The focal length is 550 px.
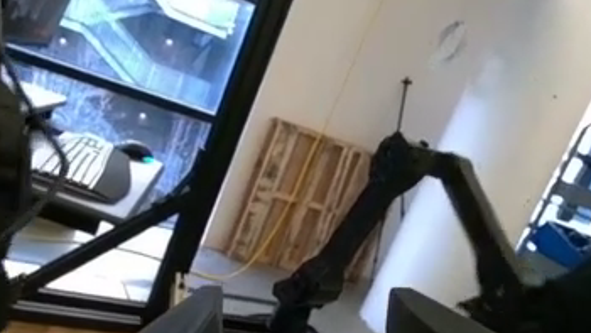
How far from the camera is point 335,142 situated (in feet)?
12.427

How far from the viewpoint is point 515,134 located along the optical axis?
11.319ft

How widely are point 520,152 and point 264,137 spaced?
62.92 inches

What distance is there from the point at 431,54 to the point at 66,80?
2301 mm

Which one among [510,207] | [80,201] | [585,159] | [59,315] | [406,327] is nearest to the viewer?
[406,327]

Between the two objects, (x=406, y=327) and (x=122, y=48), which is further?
(x=122, y=48)

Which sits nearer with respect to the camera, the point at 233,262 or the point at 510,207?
the point at 510,207

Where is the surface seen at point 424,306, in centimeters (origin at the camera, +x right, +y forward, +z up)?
(2.2, 9.4, -2.4)

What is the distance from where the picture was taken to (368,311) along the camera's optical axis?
11.954 ft

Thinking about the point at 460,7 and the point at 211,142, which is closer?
the point at 211,142

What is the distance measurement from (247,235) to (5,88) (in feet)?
11.481

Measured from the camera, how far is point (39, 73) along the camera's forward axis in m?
3.218

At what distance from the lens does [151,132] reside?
3.606 m

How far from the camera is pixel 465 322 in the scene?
3.47 inches

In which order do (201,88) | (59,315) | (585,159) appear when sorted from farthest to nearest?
(585,159) → (201,88) → (59,315)

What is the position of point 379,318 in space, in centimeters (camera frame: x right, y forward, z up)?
(54.3, 356.0, -99.8)

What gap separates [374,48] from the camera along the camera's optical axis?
140.02 inches

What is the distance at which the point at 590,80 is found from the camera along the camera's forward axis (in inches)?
131.09

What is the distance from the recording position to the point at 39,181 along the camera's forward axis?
1.025m

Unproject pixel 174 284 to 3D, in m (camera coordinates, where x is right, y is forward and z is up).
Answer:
(-0.176, 0.774, -0.172)

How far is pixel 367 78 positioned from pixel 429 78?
421 millimetres

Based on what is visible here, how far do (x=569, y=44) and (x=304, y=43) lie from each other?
1546 millimetres

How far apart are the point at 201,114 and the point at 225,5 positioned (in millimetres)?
717
